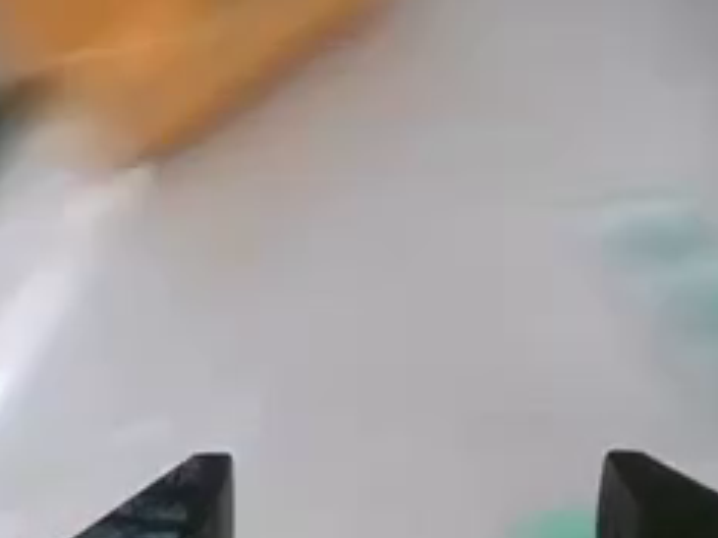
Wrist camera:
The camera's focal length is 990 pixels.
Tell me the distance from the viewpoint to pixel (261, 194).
about 18.1 in
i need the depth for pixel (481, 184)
about 16.2 in
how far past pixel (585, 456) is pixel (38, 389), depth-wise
about 4.6 in
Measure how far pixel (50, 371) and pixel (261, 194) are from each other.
about 4.9 in
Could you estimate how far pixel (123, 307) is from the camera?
about 17.6 in
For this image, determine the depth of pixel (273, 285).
about 16.5 in
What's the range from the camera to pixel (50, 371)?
about 17.2 in
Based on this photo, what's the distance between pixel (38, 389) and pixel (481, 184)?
about 8.4 in
